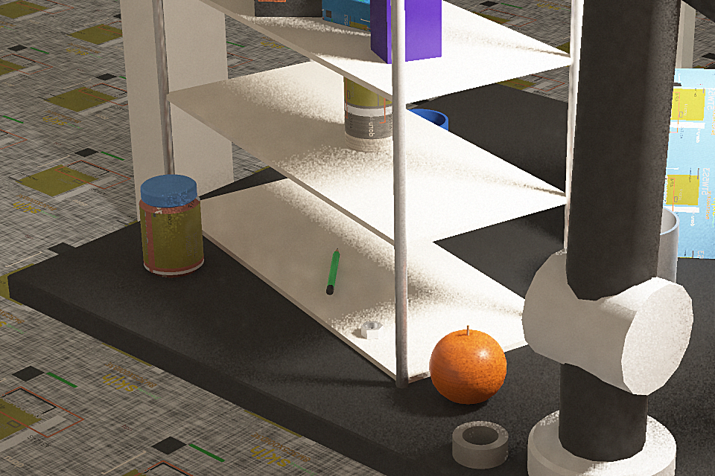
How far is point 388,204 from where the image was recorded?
1.675 meters

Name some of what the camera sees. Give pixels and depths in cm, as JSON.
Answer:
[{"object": "nut", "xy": [372, 329], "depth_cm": 172.1}, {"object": "jar", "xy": [170, 225], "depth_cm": 184.3}]

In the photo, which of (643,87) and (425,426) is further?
(425,426)

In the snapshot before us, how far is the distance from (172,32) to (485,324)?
5.259 feet

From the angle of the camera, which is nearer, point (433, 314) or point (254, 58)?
point (433, 314)

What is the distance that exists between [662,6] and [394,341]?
0.532 metres

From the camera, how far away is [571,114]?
5.389 feet

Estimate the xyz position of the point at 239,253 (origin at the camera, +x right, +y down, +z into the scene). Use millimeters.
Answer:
(-129, 17, 1913)

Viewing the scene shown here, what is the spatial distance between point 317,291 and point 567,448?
0.430m

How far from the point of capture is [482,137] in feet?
7.316

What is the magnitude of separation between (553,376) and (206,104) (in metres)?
0.528

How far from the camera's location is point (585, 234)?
1.386m

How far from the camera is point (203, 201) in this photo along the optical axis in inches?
80.55

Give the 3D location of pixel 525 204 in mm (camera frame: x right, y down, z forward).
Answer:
(160, -32, 1668)

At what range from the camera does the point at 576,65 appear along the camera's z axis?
5.318 feet

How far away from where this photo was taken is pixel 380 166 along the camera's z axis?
1.762 meters

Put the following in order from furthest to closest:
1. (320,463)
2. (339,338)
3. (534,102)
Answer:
(320,463)
(534,102)
(339,338)

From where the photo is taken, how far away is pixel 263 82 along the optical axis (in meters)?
1.997
